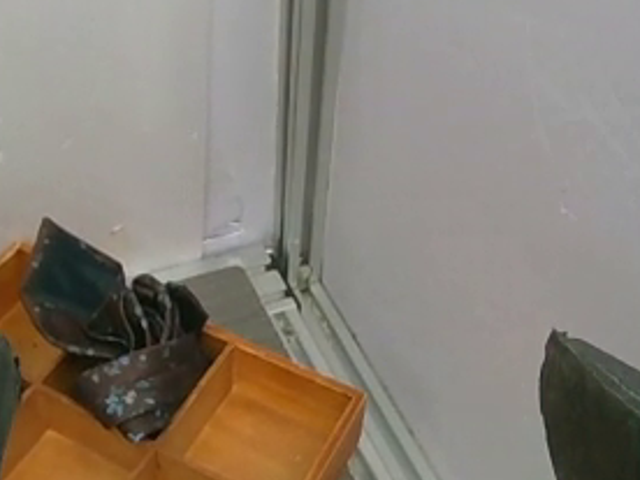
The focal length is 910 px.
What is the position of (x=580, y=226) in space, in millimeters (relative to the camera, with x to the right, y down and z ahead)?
(110, -6, 390)

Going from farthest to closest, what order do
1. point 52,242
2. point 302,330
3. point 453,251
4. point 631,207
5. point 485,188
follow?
point 302,330 > point 52,242 > point 453,251 > point 485,188 > point 631,207

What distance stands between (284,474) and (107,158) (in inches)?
9.10

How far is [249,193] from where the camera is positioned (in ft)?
2.19

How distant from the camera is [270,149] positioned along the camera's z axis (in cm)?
64.6

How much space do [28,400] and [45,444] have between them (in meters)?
0.04

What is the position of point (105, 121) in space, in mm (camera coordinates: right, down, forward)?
(-136, -75, 572)

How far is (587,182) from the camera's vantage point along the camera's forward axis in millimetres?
380

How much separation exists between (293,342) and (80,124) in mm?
212

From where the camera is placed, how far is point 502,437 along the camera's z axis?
19.50 inches

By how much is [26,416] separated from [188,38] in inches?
9.67

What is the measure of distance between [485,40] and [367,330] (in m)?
0.27

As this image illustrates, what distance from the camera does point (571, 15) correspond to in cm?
36.4

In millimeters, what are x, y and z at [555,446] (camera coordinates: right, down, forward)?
(37, 33, 146)

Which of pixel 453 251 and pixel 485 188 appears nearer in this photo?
pixel 485 188

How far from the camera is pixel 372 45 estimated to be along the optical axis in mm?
529

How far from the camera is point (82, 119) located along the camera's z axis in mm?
563

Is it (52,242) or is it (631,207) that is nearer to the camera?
(631,207)

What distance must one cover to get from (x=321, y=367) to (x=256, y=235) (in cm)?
12.2

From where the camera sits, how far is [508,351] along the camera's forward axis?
18.49 inches

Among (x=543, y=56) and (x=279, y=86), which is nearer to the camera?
(x=543, y=56)

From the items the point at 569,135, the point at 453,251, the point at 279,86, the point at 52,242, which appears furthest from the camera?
the point at 279,86

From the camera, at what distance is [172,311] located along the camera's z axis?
1.721 feet
